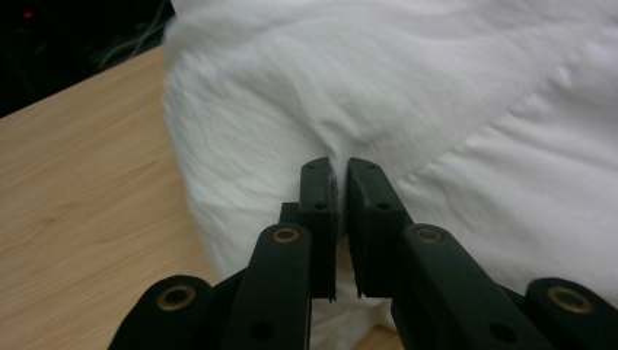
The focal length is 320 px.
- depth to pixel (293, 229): 7.4 centimetres.
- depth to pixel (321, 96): 16.0 centimetres.
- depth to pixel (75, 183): 27.3 centimetres.
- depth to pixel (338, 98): 16.1 centimetres.
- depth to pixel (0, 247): 24.7 centimetres.
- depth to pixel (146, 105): 31.8 centimetres.
